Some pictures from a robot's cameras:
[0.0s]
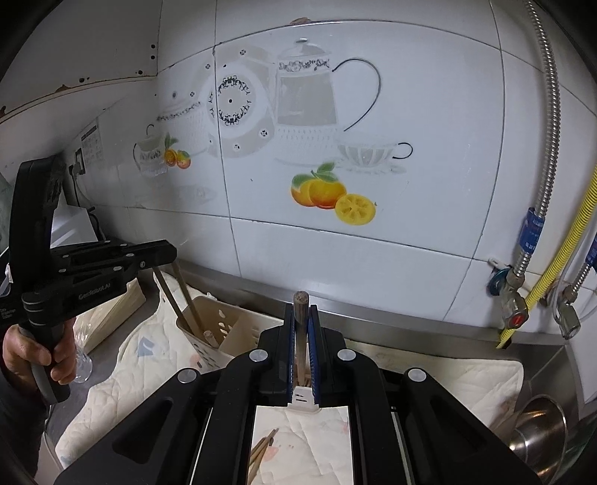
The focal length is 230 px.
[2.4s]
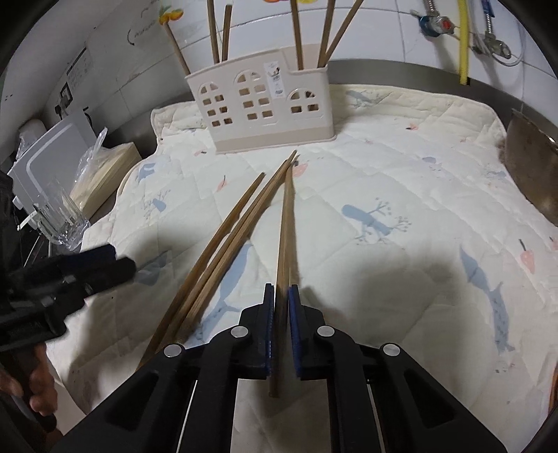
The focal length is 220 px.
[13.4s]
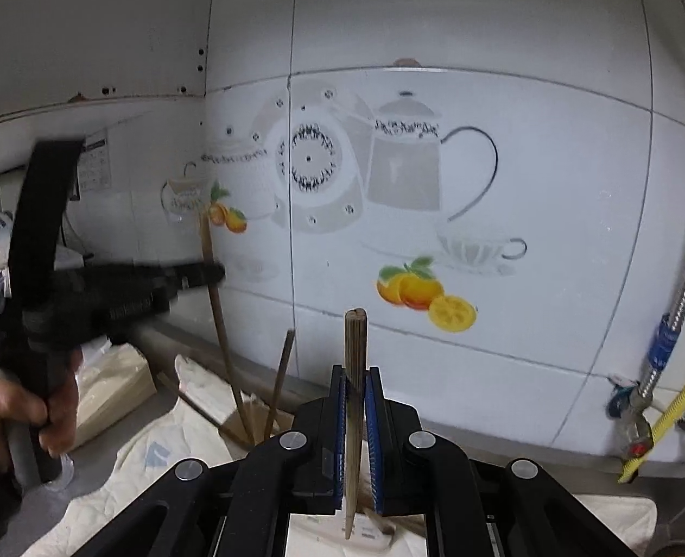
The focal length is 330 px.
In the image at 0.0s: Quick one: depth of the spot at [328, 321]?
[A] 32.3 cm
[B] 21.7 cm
A

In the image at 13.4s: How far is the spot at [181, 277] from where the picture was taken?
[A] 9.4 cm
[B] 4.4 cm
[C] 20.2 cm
C

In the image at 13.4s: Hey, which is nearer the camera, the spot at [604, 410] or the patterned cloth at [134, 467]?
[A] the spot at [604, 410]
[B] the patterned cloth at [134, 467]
A

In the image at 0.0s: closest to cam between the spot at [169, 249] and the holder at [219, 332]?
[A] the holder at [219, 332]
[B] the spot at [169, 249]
B

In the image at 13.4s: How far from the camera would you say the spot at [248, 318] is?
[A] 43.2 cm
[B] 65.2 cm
A

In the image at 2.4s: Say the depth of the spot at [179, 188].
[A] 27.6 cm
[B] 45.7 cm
A

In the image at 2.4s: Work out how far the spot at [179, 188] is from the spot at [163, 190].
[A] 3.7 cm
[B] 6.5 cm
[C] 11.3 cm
A

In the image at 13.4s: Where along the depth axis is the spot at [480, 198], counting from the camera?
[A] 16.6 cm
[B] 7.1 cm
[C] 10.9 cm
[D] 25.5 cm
D

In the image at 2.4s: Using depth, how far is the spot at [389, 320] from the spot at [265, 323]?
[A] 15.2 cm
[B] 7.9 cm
B

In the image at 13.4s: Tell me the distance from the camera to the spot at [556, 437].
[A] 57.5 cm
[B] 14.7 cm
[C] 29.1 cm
C

